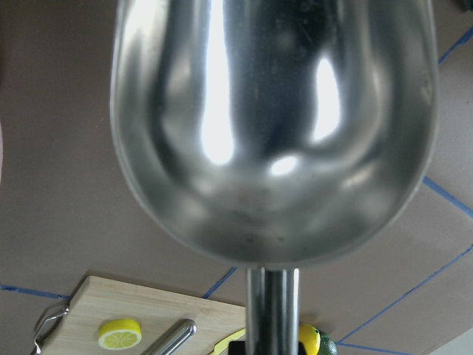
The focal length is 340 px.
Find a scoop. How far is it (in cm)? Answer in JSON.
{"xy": [273, 122], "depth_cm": 11.9}
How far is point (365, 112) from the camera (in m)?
0.126
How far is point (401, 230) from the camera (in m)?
0.538
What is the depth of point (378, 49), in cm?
13.3
